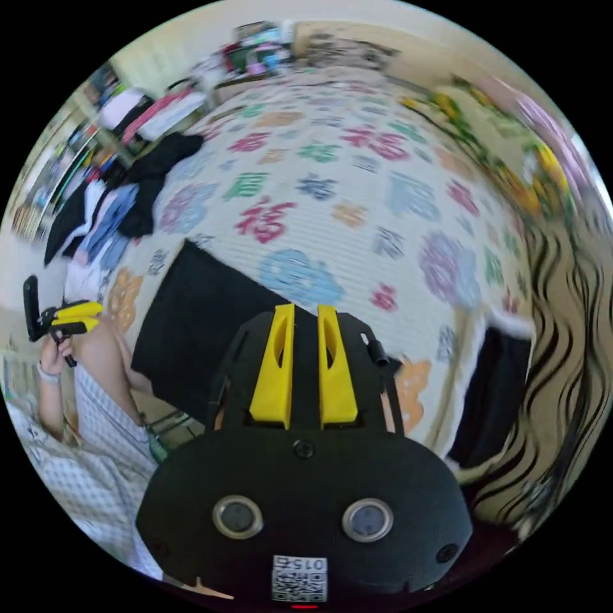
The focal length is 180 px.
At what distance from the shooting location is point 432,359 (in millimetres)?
259

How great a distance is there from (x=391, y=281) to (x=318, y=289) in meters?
0.126

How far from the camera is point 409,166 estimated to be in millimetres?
329

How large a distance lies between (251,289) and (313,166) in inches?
12.36

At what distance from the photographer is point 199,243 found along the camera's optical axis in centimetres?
32.3

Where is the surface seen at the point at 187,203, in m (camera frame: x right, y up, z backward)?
(-0.294, 0.270, -0.350)

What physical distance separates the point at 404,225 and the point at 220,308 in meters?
0.380

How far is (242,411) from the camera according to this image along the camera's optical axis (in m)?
0.059

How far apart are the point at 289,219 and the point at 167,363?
370 mm

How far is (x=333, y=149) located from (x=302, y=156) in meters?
0.084

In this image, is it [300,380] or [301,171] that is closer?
[300,380]

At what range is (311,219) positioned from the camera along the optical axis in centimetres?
31.1

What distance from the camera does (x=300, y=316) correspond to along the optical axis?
0.276 m

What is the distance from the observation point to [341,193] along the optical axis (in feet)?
1.040

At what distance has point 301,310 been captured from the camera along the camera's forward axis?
28.3 centimetres

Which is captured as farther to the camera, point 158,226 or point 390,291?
point 158,226

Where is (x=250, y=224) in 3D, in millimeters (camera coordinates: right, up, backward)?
(-104, 168, -319)

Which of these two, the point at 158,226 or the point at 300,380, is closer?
the point at 300,380

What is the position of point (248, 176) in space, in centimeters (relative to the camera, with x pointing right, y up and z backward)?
(-13.1, 31.7, -34.5)

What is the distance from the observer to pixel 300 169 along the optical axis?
13.20 inches

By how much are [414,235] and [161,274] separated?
0.537 m
